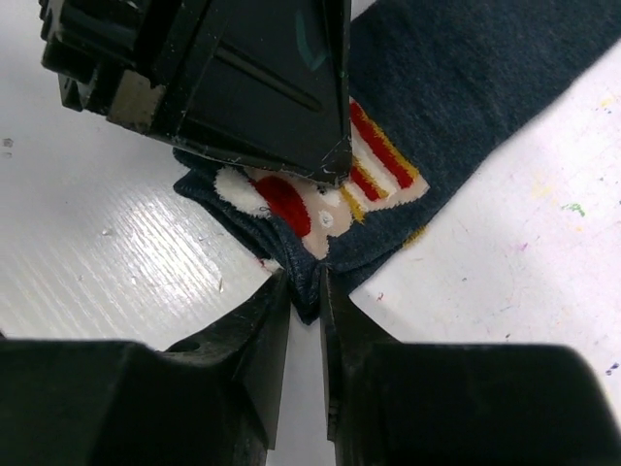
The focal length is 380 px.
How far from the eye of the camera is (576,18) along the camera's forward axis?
0.559ft

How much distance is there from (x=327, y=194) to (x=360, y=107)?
0.129 ft

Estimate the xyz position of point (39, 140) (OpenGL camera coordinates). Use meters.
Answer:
(-0.114, 0.037, -0.154)

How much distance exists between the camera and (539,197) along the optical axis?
0.164 metres

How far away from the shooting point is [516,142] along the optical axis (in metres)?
0.166

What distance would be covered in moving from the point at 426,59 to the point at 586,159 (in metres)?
0.084

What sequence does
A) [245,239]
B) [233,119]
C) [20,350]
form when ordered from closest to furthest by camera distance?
[20,350] < [233,119] < [245,239]

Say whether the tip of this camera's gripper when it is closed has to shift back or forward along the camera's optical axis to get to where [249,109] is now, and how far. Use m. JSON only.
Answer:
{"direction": "back", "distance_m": 0.045}

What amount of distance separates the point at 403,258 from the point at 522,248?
52mm

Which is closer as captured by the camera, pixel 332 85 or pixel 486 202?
pixel 332 85

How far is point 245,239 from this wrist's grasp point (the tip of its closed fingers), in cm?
2.8

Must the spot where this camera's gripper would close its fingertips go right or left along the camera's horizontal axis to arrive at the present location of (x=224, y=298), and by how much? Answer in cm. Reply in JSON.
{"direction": "left", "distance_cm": 3.2}

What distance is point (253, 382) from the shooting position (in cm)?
7.0

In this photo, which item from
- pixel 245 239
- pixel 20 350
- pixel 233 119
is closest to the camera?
pixel 20 350

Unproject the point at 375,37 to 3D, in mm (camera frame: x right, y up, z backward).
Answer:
(24, 82, -160)

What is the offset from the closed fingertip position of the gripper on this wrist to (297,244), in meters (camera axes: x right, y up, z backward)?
(-0.003, 0.013, -0.001)

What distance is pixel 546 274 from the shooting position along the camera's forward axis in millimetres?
161

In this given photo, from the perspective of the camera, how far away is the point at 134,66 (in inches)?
2.38

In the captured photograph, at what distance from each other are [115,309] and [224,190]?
64 millimetres

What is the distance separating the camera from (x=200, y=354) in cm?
6.9

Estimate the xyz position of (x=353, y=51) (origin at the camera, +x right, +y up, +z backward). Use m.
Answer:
(0.015, 0.075, -0.159)

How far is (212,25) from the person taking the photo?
0.075 metres

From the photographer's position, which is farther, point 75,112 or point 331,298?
point 75,112

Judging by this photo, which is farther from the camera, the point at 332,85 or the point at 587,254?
the point at 587,254

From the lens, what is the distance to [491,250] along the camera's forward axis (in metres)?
0.161

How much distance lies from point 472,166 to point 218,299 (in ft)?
0.389

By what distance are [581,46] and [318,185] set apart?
0.136m
